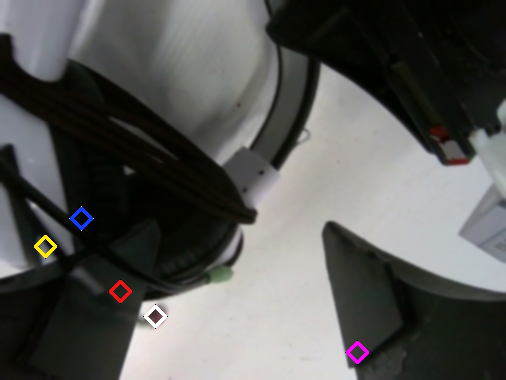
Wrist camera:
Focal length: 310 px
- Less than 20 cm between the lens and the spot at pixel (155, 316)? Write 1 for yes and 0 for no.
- 0
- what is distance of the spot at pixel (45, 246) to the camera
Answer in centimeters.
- The depth is 12.4 cm.
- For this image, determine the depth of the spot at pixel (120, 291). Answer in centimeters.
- Roughly 10.8 cm from the viewpoint.
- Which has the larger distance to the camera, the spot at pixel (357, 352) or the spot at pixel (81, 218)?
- The more distant is the spot at pixel (81, 218).
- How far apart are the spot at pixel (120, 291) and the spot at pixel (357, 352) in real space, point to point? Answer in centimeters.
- About 8.4 cm, straight-line.
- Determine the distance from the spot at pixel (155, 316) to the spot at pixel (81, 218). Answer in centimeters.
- roughly 24.2 cm
